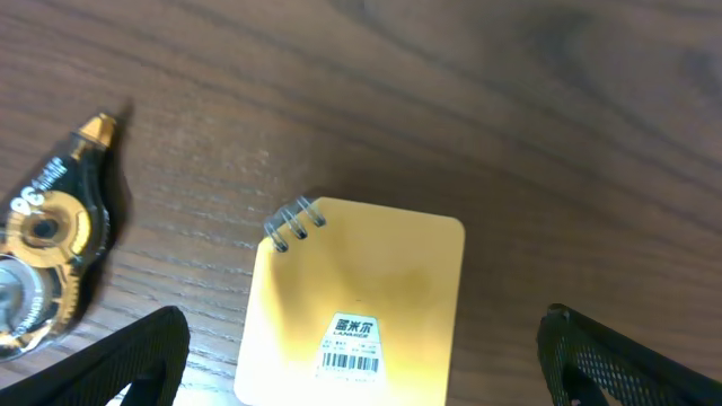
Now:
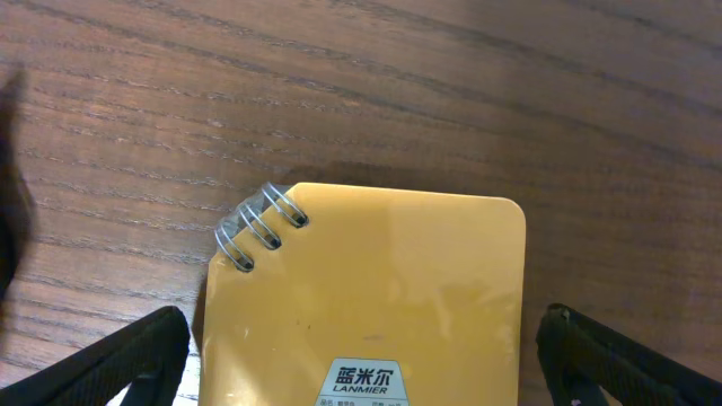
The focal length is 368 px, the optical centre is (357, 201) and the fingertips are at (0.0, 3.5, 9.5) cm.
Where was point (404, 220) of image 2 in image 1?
[387, 227]
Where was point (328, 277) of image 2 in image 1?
[336, 260]
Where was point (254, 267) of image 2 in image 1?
[288, 249]
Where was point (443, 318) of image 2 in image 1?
[408, 292]
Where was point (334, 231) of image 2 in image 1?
[342, 231]
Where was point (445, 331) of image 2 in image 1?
[408, 300]
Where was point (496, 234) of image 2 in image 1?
[445, 241]
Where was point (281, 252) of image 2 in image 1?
[306, 241]
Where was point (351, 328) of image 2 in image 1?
[348, 294]
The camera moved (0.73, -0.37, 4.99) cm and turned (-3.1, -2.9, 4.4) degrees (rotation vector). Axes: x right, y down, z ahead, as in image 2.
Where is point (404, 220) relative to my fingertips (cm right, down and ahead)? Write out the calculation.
In image 1: (387, 227)
Lens distortion: small
With the camera's turn undone = (387, 227) rotated by (3.1, 2.9, -4.4) degrees = (407, 204)
Shift in y = 204 − 220 = -16 px
Pixels from centre = 204 − 201 = 3 px
Depth = (focal length × move down − pixels from centre × move ahead) / shift = (368 × (-0.37) − 3 × 4.99) / (-16) = (-136.16 − 14.97) / (-16) = -151.13 / (-16) = 9.4 cm
Right of the camera = (x − centre x) × depth / focal length = (404 − 357) × 9.4 / 368 = 1.2 cm
Down from the camera = (y − centre y) × depth / focal length = (220 − 201) × 9.4 / 368 = 0.5 cm
From the fingertips = (right, down, depth) − fingertips = (1.2, 0.5, 9.4) − (0.0, 3.5, 9.5) = (1.2, -3.0, -0.1) cm
Between the fingers? no
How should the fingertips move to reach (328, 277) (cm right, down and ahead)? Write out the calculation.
In image 1: (336, 260)
Lens distortion: small
With the camera's turn undone = (336, 260) rotated by (3.1, 2.9, -4.4) degrees = (359, 240)
Shift in y = 240 − 277 = -37 px
Pixels from centre = 240 − 201 = 39 px
Depth = (focal length × move down − pixels from centre × move ahead) / shift = (368 × (-0.37) − 39 × 4.99) / (-37) = (-136.16 − 194.61) / (-37) = -330.77 / (-37) = 8.9 cm
Right of the camera = (x − centre x) × depth / focal length = (328 − 357) × 8.9 / 368 = -0.7 cm
Down from the camera = (y − centre y) × depth / focal length = (277 − 201) × 8.9 / 368 = 1.8 cm
From the fingertips = (right, down, depth) − fingertips = (-0.7, 1.8, 8.9) − (0.0, 3.5, 9.5) = (-0.7, -1.7, -0.6) cm
Between the fingers? maybe
